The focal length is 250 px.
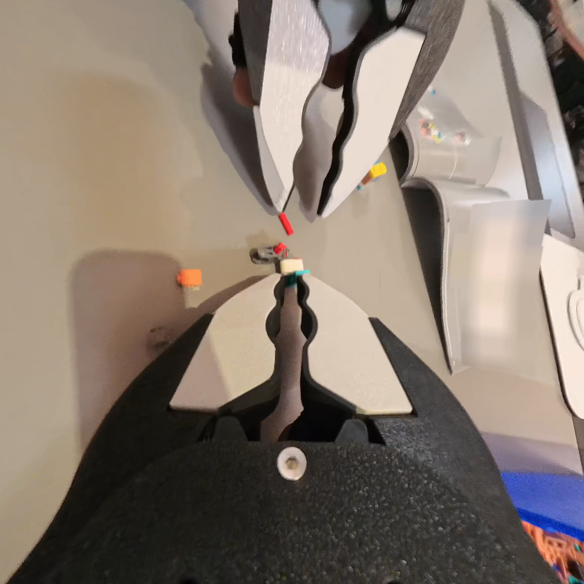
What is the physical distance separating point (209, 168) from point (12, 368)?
137mm

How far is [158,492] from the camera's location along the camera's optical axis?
45 millimetres

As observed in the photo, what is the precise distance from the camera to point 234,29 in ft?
0.383

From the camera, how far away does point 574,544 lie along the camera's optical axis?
0.718 ft

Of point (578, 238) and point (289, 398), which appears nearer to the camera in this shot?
point (289, 398)

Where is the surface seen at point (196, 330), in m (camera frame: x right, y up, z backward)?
(-0.034, -0.014, -0.088)

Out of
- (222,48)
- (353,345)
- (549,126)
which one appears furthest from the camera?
(549,126)

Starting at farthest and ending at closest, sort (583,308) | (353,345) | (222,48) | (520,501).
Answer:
(583,308) → (222,48) → (520,501) → (353,345)

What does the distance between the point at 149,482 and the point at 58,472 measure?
0.095 m

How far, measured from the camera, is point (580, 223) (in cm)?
40.4

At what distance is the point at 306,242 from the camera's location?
17.4 centimetres

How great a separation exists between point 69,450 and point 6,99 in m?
0.166

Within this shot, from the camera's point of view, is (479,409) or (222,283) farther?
(479,409)

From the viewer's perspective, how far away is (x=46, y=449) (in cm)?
10.0

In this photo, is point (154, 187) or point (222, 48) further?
point (222, 48)

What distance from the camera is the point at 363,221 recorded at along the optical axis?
0.202 metres

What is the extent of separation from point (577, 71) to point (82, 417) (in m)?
3.742

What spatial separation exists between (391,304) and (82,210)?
0.205m

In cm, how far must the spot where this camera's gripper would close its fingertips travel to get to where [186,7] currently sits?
20.7

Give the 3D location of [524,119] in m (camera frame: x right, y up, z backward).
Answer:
(0.373, 0.278, -0.394)

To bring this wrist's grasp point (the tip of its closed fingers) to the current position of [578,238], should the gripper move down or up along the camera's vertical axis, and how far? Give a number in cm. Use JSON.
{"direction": "up", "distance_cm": 7.7}

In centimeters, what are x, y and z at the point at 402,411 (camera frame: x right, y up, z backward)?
(2.9, -3.1, -6.4)

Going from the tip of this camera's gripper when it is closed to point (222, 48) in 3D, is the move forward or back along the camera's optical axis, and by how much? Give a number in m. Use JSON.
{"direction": "forward", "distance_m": 0.034}

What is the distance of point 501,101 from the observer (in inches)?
14.65

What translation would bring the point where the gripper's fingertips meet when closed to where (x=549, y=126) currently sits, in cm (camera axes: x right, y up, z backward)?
(46.2, 28.7, -29.4)

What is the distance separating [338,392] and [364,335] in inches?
1.06

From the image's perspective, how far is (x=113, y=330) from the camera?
0.118 m
